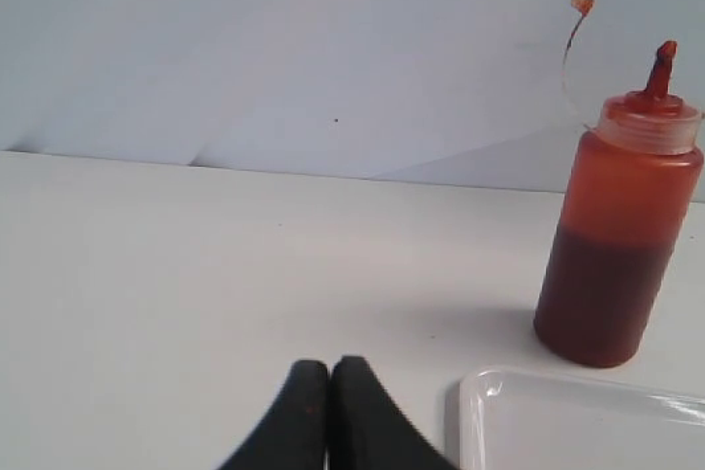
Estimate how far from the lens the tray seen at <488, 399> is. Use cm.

40.7 centimeters

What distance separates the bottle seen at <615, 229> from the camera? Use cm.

39.3 centimeters

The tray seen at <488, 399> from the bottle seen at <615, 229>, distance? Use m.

0.128 meters

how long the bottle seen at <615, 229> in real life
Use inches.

7.6 inches

